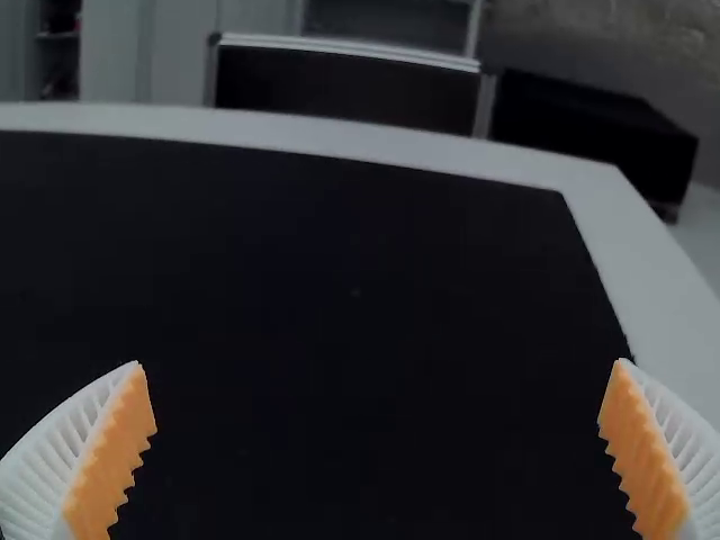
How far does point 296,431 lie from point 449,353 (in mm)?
149

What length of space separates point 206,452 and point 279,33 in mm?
3516

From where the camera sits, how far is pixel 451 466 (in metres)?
0.368

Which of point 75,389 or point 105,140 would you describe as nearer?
point 75,389

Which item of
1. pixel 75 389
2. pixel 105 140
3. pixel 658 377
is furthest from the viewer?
pixel 105 140

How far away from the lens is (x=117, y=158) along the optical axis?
786mm

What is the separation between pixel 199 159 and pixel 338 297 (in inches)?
15.12

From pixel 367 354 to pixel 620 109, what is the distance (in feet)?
11.123

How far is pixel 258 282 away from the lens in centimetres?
53.6

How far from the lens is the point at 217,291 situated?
20.27 inches

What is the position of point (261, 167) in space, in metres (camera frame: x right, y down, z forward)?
(-0.140, -0.150, 0.797)

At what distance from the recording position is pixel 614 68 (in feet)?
12.377

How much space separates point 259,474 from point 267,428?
0.041 meters

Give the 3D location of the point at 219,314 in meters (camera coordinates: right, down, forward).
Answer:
(-0.118, 0.026, 0.485)

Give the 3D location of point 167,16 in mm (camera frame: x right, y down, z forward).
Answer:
(-1297, -1713, 3477)

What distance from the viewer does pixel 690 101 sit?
377.6 cm

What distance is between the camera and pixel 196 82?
12.120 feet

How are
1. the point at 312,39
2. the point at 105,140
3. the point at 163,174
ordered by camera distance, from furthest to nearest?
the point at 312,39 → the point at 105,140 → the point at 163,174

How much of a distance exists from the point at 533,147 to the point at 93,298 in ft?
9.818

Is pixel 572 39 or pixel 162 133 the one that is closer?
pixel 162 133

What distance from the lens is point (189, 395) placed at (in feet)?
1.300

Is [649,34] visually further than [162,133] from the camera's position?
Yes

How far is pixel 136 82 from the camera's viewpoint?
3.720 m
